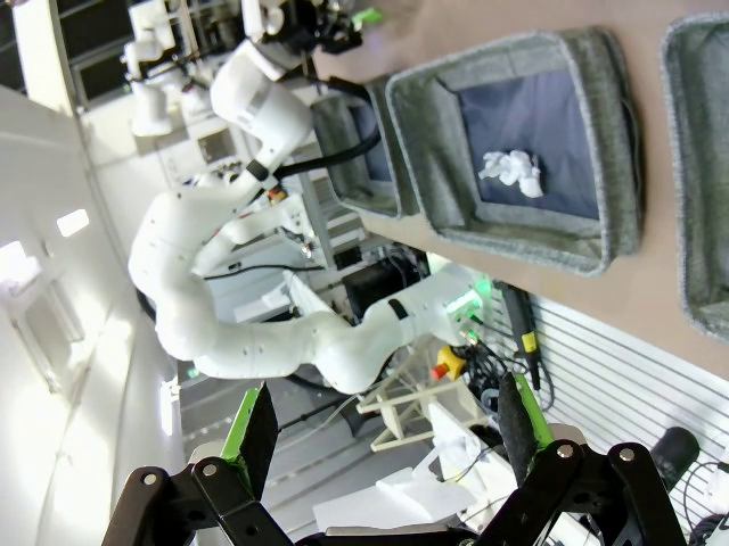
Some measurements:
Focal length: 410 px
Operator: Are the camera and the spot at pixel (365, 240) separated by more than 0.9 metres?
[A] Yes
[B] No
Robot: A
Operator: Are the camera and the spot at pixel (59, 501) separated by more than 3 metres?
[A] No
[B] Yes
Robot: A
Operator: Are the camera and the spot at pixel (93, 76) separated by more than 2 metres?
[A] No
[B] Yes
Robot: B
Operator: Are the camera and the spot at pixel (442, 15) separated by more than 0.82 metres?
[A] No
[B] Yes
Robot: A
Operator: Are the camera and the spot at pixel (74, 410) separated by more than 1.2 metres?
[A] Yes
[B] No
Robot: A
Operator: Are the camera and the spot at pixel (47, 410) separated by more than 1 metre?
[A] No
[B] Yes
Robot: B
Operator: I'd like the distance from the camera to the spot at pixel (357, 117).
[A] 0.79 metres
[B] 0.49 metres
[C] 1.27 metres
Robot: A
